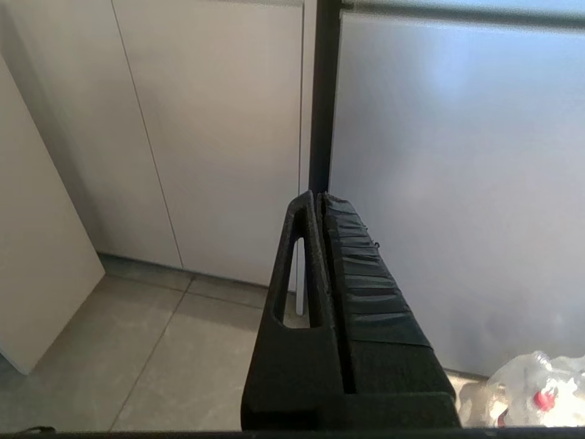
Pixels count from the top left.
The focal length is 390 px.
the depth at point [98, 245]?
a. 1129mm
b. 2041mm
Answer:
a
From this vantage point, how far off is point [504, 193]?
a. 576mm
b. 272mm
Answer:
a
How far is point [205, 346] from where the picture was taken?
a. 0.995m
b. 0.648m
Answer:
a
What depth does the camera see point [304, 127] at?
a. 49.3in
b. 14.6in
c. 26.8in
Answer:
c
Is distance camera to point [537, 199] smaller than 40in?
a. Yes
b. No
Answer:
a
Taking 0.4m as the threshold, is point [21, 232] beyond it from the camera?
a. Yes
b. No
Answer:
a
